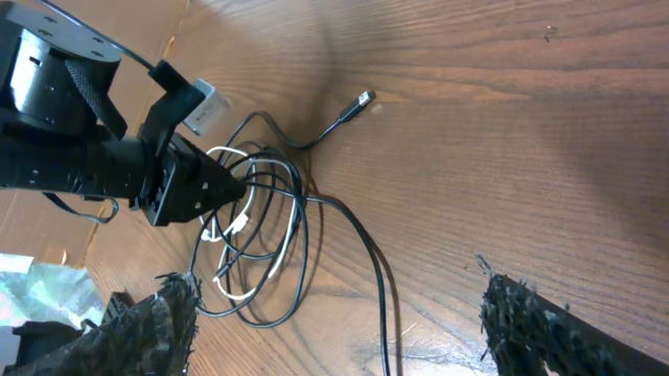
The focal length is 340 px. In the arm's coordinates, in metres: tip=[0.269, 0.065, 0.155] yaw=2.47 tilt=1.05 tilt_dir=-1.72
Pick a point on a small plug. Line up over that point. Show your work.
Small plug: pixel (362, 99)
Spot straight below the gripper: (507, 325)
Error right in the picture ≈ -0.096 m
Error up in the picture ≈ 0.216 m
Picture right, in the arm's axes = (cos(yaw), sin(yaw)) = (cos(2.47), sin(2.47)) = (-0.783, 0.622)
Picture up, in the arm's axes = (-sin(yaw), cos(yaw)) = (-0.622, -0.783)
Move = error right * picture right + error up * picture up = -0.096 * (-0.783, 0.622) + 0.216 * (-0.622, -0.783) = (-0.059, -0.229) m
Goal = tip + move = (0.269, 0.065) + (-0.059, -0.229) = (0.210, -0.164) m
Length of the move = sqrt((-0.059)^2 + (-0.229)^2) = 0.236 m
Lined up before the move (within 0.02 m)? 0.236 >= 0.02, so no
